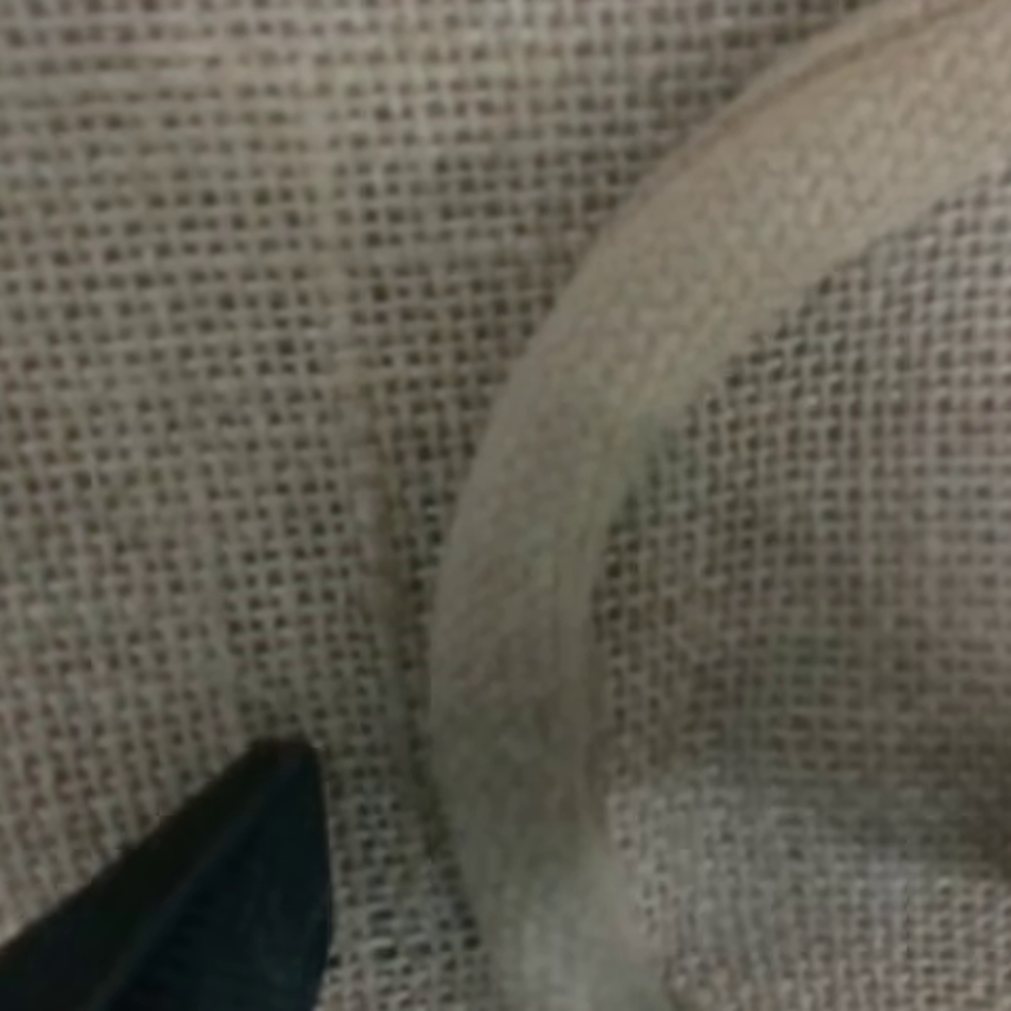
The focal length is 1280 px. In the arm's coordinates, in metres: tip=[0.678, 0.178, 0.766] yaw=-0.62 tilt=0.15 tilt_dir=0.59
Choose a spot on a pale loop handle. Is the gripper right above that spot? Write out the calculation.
Pale loop handle: at (901, 107)
Where the gripper would land: (678, 810)
Gap right in the picture ≈ 0.019 m
Gap up in the picture ≈ 0.066 m
Picture right, in the arm's axes = (cos(yaw), sin(yaw)) = (cos(-0.62), sin(-0.62)) = (0.814, -0.581)
Picture up, in the arm's axes = (-sin(yaw), cos(yaw)) = (0.581, 0.814)
Move = gap right × picture right + gap up × picture up = 0.019 × (0.814, -0.581) + 0.066 × (0.581, 0.814) = (0.054, 0.043) m
Goal = tip + move = (0.678, 0.178) + (0.054, 0.043) = (0.732, 0.221) m
Length of the move = √(0.054² + 0.043²) = 0.069 m
Lined up (within 0.02 m)? 0.069 ≥ 0.02, so no
